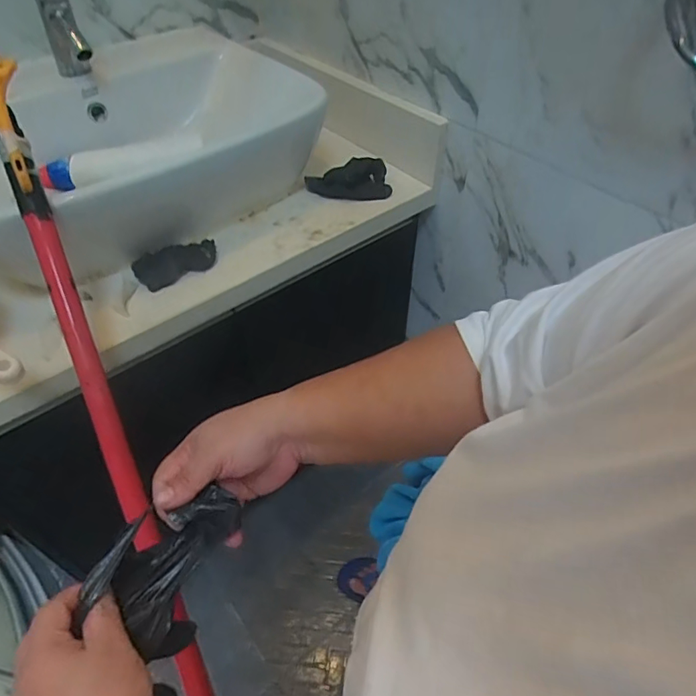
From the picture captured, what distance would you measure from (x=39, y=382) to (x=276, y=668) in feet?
2.810

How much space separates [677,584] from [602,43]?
0.575m

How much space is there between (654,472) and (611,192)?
0.539 m

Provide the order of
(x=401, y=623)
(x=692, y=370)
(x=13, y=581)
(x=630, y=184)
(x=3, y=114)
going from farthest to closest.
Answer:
(x=13, y=581) → (x=630, y=184) → (x=3, y=114) → (x=401, y=623) → (x=692, y=370)

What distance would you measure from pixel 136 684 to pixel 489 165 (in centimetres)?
72.7

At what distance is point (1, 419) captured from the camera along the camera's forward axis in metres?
0.570

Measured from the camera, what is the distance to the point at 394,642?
0.876ft

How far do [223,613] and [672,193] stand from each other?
3.920 ft

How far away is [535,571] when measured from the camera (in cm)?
21.0

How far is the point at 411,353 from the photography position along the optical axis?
0.366 metres

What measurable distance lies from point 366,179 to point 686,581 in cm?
73.5

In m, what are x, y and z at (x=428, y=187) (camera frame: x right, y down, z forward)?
(0.138, -0.276, 0.828)

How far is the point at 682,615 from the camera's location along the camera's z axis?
16.1 centimetres

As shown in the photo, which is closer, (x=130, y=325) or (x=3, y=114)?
(x=3, y=114)

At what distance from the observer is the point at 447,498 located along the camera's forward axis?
277mm

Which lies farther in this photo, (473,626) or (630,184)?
(630,184)

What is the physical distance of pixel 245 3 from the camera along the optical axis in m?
0.957

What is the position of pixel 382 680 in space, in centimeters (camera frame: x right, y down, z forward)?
(1.8, 17.2, 26.2)

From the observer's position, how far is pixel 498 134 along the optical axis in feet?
2.245

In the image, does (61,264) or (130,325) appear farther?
(130,325)

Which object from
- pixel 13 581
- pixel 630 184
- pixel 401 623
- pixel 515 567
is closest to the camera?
pixel 515 567

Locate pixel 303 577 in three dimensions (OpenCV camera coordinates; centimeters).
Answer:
(-10.8, 56.2, 122.9)

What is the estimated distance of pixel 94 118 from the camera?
2.666ft
